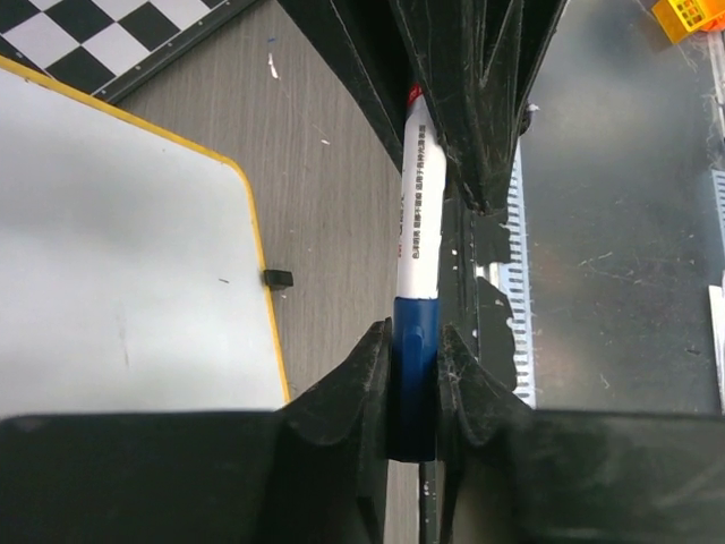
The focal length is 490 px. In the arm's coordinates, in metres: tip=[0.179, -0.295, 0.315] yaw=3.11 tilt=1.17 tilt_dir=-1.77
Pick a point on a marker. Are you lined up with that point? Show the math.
Marker: at (412, 385)
Going straight down, the gripper lands at: (283, 382)
Error right in the picture ≈ -0.011 m, after correcting for the viewing angle (in raw pixels, the point is right of the landing spot)
Error up in the picture ≈ -0.017 m
Picture right, in the arm's axes = (cos(yaw), sin(yaw)) = (cos(3.11), sin(3.11)) = (-1.000, 0.032)
Picture up, in the arm's axes = (-sin(yaw), cos(yaw)) = (-0.032, -1.000)
Move = error right × picture right + error up × picture up = -0.011 × (-1.000, 0.032) + (-0.017) × (-0.032, -1.000) = (0.012, 0.017) m
New position = tip + move = (0.179, -0.295) + (0.012, 0.017) = (0.191, -0.278) m
Length of the move = √(0.012² + 0.017²) = 0.021 m
Lined up (within 0.02 m)? 0.021 ≥ 0.02, so no
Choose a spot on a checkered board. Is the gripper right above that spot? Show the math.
Checkered board: at (99, 42)
Going straight down, the gripper lands at: (283, 382)
Error right in the picture ≈ -0.173 m
Error up in the picture ≈ 0.267 m
Picture right, in the arm's axes = (cos(yaw), sin(yaw)) = (cos(3.11), sin(3.11)) = (-1.000, 0.032)
Picture up, in the arm's axes = (-sin(yaw), cos(yaw)) = (-0.032, -1.000)
Move = error right × picture right + error up × picture up = -0.173 × (-1.000, 0.032) + 0.267 × (-0.032, -1.000) = (0.164, -0.273) m
New position = tip + move = (0.179, -0.295) + (0.164, -0.273) = (0.343, -0.568) m
Length of the move = √(0.164² + (-0.273)²) = 0.318 m
Lined up (within 0.02 m)? 0.318 ≥ 0.02, so no
